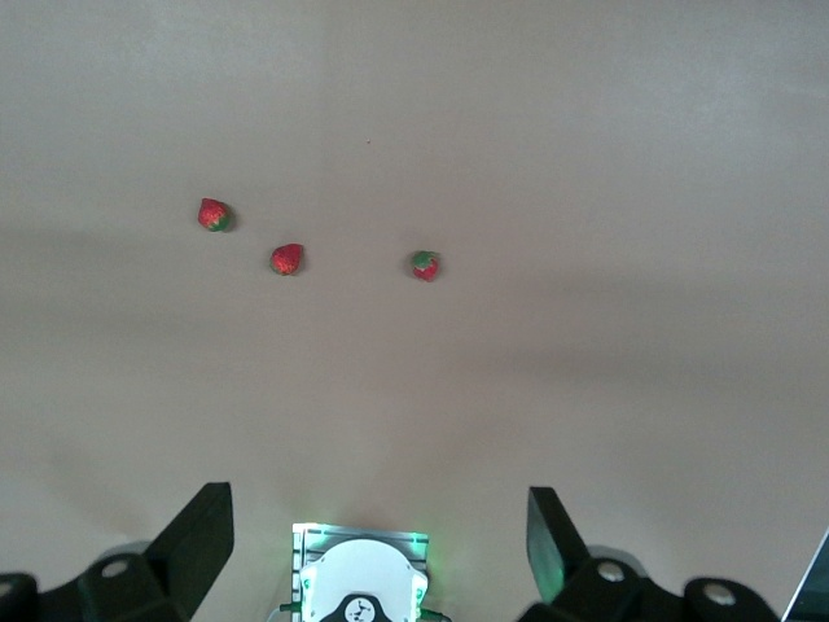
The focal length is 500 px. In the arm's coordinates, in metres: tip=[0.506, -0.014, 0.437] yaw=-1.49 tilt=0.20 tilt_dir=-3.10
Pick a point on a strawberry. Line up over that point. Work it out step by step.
Strawberry: pixel (286, 258)
Spot straight below the gripper: (407, 244)
Gap right in the picture ≈ -0.136 m
Gap up in the picture ≈ -0.011 m
Picture right, in the arm's axes = (cos(yaw), sin(yaw)) = (cos(-1.49), sin(-1.49)) = (0.081, -0.997)
Picture up, in the arm's axes = (-sin(yaw), cos(yaw)) = (0.997, 0.081)
Move = gap right · picture right + gap up · picture up = -0.136 · (0.081, -0.997) + (-0.011) · (0.997, 0.081) = (-0.022, 0.135) m
Target = tip + move = (0.506, -0.014) + (-0.022, 0.135) = (0.484, 0.121) m
Length of the move = √((-0.022)² + 0.135²) = 0.137 m
Already lined up (within 0.02 m)? 0.137 ≥ 0.02, so no
